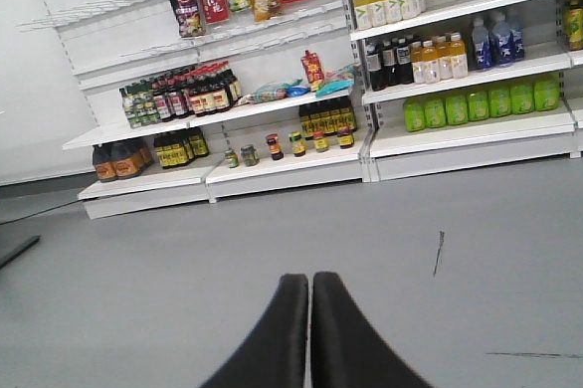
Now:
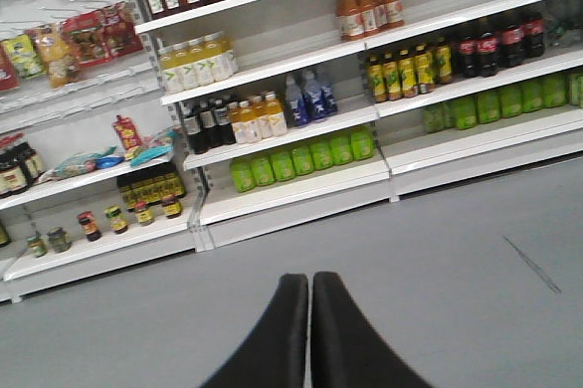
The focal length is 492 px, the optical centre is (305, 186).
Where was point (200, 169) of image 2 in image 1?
[372, 107]
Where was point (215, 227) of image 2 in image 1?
[383, 161]
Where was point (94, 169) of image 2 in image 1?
[284, 97]
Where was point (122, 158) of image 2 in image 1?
[309, 89]
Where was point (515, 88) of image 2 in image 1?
out of view
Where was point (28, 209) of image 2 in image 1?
[225, 128]
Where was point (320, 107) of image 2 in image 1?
[507, 51]
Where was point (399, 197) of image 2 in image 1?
[581, 153]
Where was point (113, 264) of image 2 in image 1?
[291, 182]
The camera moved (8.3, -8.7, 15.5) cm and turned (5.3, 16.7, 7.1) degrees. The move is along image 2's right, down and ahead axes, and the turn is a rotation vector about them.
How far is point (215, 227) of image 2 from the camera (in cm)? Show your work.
Same point in image 1: (383, 161)
Lens distortion: small
Corrected for the turn = (383, 161) rotated by (-5.3, -16.7, -7.1) degrees = (238, 206)
Shift in x = 238 - 215 = 23 px
Pixels from centre = 238 - 305 = -67 px
Depth = (focal length × move right - pixels from centre × move ahead) / shift = (492 × 8.3 - (-67) × 15.5) / 23 = (4083.6 - (-1038.5)) / 23 = 5122.1 / 23 = 222.7 cm
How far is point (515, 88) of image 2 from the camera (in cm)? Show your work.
Same point in image 1: out of view, so can't triangulate
Estimated depth ≈ 227.2 cm
